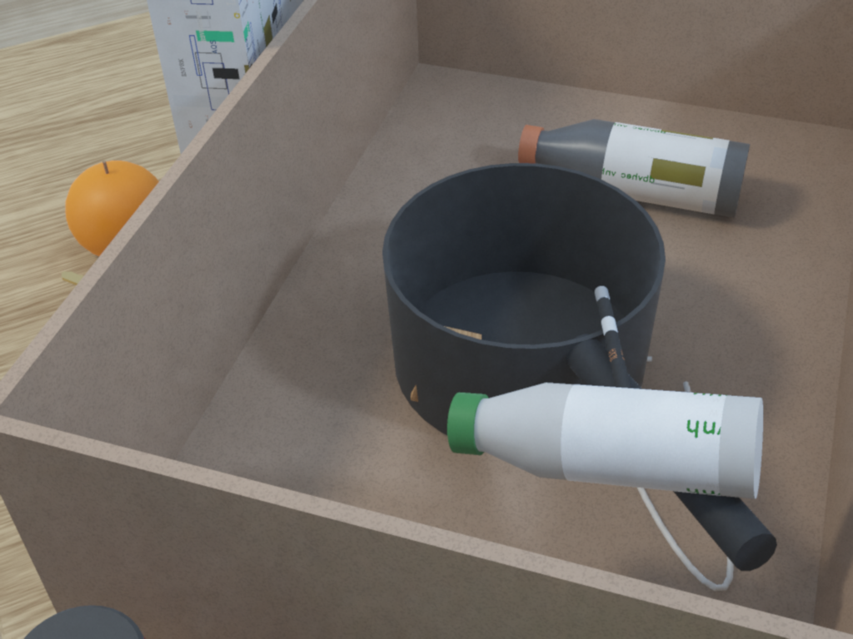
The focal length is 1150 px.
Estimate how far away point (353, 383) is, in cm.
75.4
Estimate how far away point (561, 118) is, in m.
0.961
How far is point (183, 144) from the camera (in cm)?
79.3
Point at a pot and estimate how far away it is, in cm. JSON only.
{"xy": [532, 289], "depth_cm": 80.2}
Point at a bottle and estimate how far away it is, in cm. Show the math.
Position in the image: (617, 436)
Edges: (448, 420), (761, 448)
Size in the image = sqrt((761 - 448)**2 + (448 - 420)**2) = 314 px
Actual size ~ 14.5 cm
Distance from the camera = focal length * actual size / size in the image = 1150 * 14.5 / 314 = 53.1 cm
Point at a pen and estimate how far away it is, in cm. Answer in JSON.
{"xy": [611, 339], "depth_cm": 62.5}
